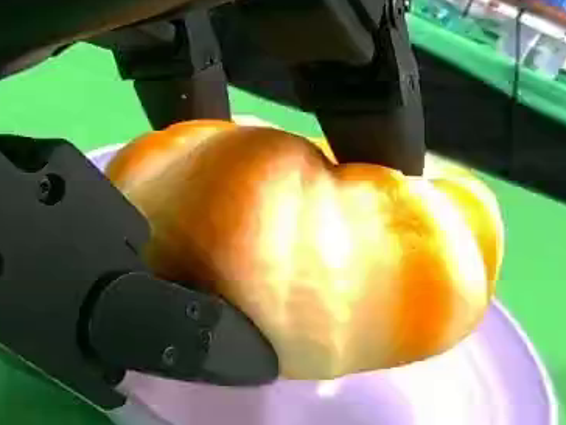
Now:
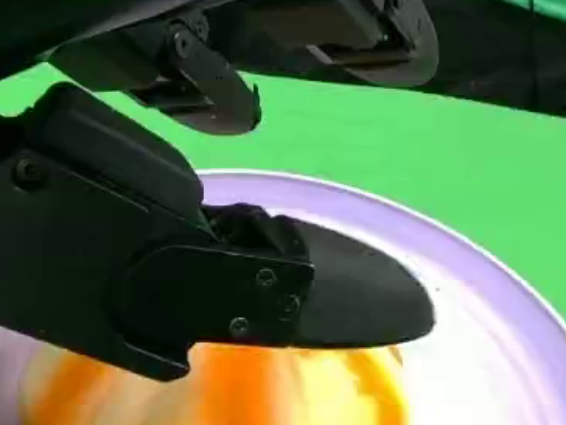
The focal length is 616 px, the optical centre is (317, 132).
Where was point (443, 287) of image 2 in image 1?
hidden
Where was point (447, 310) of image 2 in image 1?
hidden
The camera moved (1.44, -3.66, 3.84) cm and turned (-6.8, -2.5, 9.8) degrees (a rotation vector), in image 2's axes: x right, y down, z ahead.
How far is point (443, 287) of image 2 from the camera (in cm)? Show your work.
Match in image 1: hidden, so can't triangulate
Depth by eye ≈ 25.7 cm
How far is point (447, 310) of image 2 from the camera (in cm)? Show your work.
Match in image 1: hidden, so can't triangulate
Depth by eye ≈ 24.7 cm
